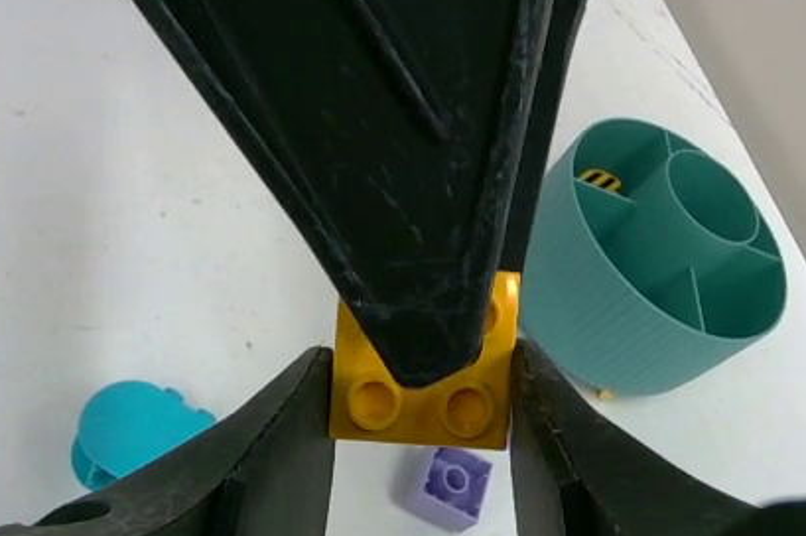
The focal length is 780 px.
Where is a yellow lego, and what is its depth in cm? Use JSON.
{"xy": [458, 412], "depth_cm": 13.5}
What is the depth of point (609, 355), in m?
0.416
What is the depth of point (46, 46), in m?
0.412
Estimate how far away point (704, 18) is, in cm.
79.7
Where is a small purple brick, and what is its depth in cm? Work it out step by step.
Position in the image: (450, 481)
Opposite edges: (414, 474), (483, 499)
Size in pixels = √((483 - 414)² + (499 - 474)²) = 73 px
Physical size ≈ 3.5 cm
Depth = focal length · physical size / size in pixels = 780 · 3.5 / 73 = 37.4 cm
